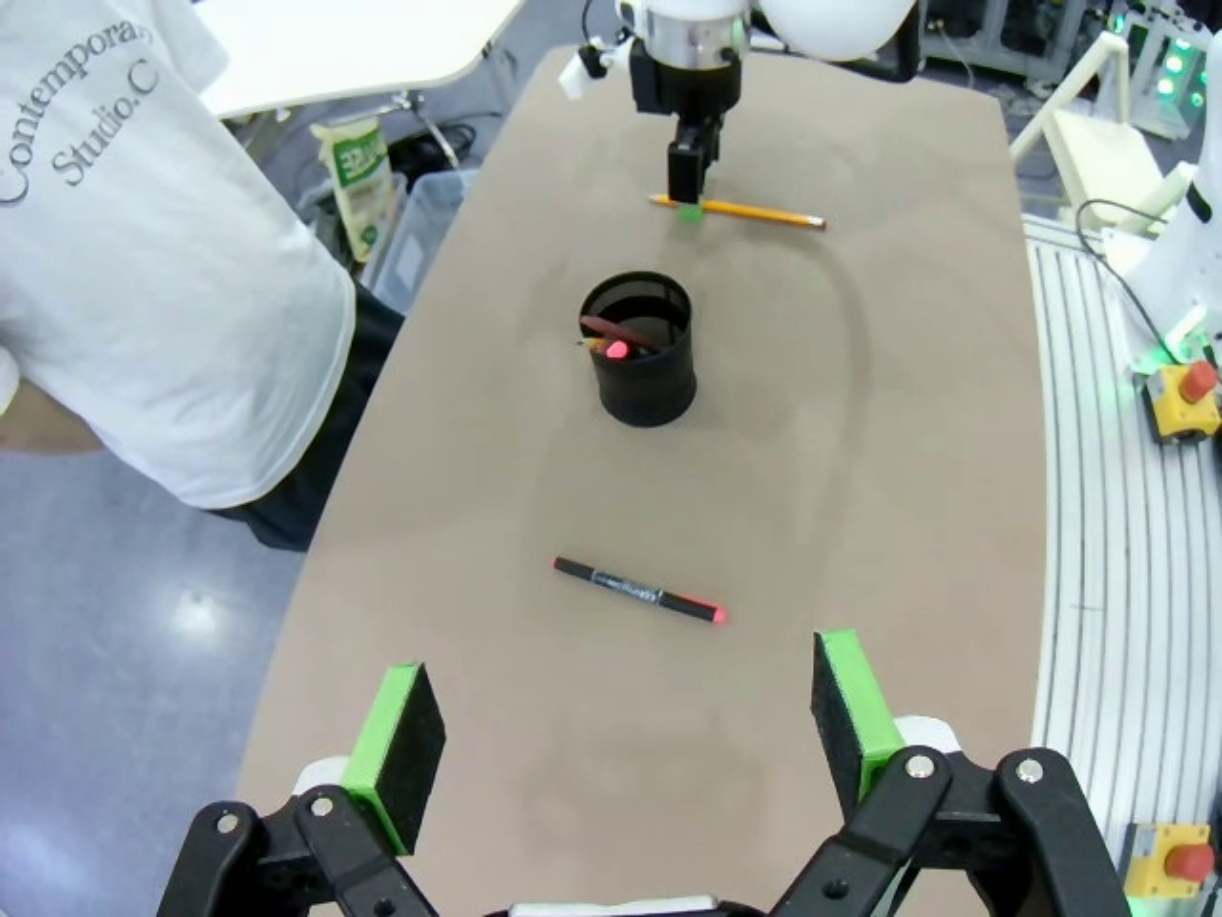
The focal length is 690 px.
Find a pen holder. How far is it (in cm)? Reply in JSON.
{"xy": [646, 386], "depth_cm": 51.4}
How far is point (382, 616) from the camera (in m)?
0.532
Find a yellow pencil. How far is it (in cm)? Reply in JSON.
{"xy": [749, 211], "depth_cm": 64.7}
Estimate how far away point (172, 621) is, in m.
1.613
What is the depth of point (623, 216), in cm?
67.3
